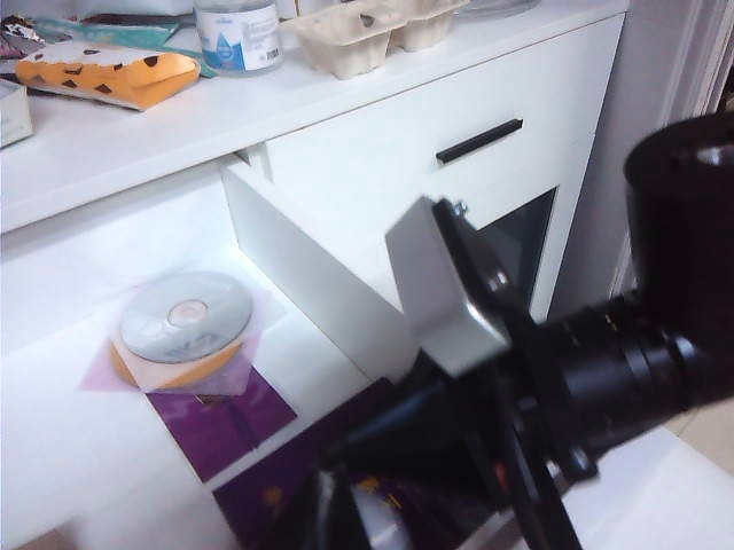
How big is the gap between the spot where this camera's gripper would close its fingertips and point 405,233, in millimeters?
108

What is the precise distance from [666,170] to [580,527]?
152 millimetres

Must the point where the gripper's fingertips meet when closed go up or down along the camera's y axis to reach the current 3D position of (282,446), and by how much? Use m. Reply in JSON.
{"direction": "down", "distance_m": 0.085}

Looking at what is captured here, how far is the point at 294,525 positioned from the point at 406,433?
129 millimetres

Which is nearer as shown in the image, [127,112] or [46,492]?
[46,492]

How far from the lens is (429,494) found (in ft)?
1.120

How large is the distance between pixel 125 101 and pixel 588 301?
0.974 m

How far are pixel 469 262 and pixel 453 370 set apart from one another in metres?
0.034

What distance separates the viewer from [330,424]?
389 millimetres

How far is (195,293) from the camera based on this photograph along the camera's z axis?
527 mm

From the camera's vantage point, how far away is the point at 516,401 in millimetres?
197

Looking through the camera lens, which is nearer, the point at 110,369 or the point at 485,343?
the point at 485,343

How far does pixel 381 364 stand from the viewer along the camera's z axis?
0.415 meters

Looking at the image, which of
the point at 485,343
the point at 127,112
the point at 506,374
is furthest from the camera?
the point at 127,112

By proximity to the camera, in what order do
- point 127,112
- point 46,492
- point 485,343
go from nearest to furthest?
1. point 485,343
2. point 46,492
3. point 127,112

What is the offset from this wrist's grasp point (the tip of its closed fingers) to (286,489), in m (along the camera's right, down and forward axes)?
(-0.052, 0.106, 0.257)

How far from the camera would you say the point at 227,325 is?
49.5 centimetres

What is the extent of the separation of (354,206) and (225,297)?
184 mm

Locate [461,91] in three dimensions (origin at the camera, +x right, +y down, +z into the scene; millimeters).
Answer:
(102, -223, 627)

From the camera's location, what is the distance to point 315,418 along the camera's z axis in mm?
420

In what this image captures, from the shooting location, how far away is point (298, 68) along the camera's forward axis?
578 millimetres

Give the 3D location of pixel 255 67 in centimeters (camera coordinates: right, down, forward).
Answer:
(-12.8, -22.0, 54.9)

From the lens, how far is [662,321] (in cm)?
19.5

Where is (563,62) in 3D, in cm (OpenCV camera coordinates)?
(26.1, -29.9, 73.1)

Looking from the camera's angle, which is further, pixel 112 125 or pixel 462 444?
pixel 112 125

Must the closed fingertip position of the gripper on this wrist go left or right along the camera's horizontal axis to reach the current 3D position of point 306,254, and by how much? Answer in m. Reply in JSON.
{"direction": "left", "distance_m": 0.050}
